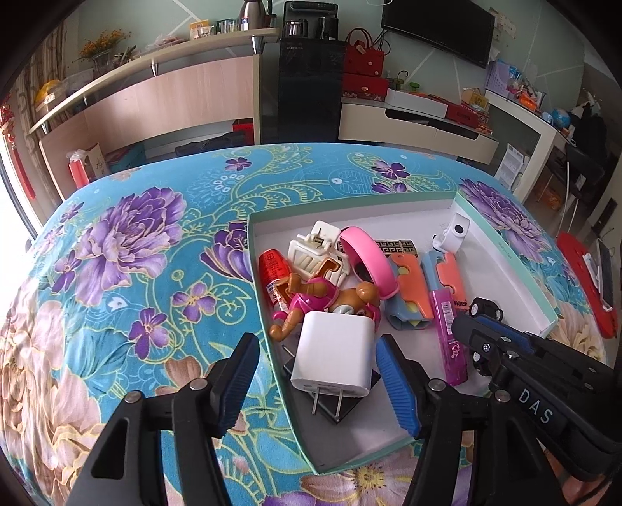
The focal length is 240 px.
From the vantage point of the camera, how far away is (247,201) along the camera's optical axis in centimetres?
28.4

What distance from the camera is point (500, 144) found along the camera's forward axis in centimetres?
128.8

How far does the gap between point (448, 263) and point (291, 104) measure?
1.19 m

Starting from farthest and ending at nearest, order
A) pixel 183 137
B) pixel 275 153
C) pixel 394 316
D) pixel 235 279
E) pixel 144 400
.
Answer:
pixel 183 137
pixel 275 153
pixel 235 279
pixel 394 316
pixel 144 400

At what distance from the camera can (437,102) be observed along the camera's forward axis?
3.526 feet

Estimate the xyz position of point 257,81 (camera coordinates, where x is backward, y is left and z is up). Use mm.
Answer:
(-671, 223, 734)

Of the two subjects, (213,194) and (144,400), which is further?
(213,194)

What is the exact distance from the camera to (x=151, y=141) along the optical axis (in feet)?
3.96

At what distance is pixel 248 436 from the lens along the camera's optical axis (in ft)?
0.43

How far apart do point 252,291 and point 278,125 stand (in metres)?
1.20

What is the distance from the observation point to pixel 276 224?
0.25 m

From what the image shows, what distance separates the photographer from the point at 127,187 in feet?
1.01

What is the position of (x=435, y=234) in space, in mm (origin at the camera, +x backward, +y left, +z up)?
(-254, -141, 47)

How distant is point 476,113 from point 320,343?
2.06m

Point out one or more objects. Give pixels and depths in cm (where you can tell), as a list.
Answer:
- dark television (437, 28)
- tall black appliance (301, 81): 89.6 cm
- low cream cabinet (420, 130): 118.8 cm
- long curved shelf (161, 53)
- pale green wall (544, 35)
- metal flask (254, 11)

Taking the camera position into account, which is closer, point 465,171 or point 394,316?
point 394,316

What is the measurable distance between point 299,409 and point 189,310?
12.5cm

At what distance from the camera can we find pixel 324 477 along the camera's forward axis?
0.12m
